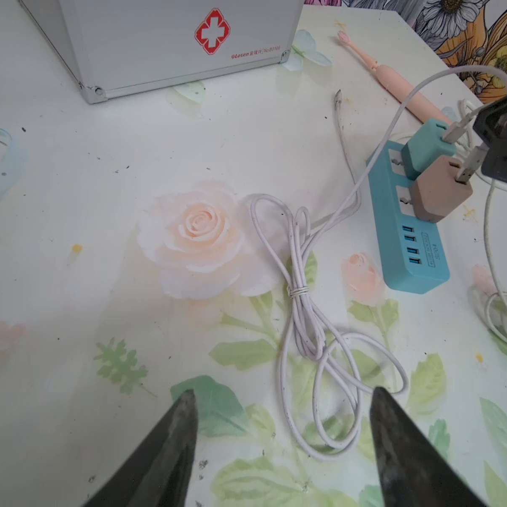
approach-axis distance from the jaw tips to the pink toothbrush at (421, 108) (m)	0.40
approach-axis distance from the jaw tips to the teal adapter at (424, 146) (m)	0.23
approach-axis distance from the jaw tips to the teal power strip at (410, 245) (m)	0.17
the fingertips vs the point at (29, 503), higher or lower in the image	higher
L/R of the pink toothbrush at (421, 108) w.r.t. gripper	right
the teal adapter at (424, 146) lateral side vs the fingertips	right
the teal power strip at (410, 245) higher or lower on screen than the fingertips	higher
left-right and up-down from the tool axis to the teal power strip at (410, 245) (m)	right 0.11, down 0.03
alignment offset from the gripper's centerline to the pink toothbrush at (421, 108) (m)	right 0.20, up 0.07
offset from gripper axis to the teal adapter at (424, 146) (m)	right 0.14, up 0.04
